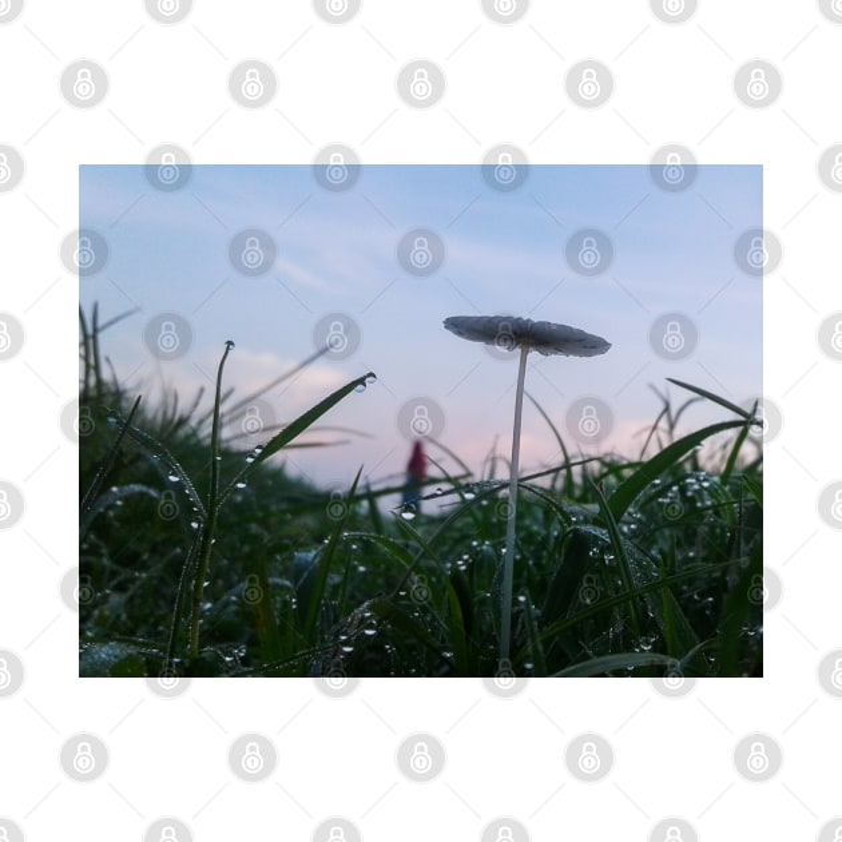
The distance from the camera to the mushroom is 219 millimetres.
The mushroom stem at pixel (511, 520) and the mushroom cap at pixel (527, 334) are 28 millimetres apart.
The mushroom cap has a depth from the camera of 216 millimetres.
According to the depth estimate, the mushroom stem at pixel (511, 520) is 211 millimetres from the camera.
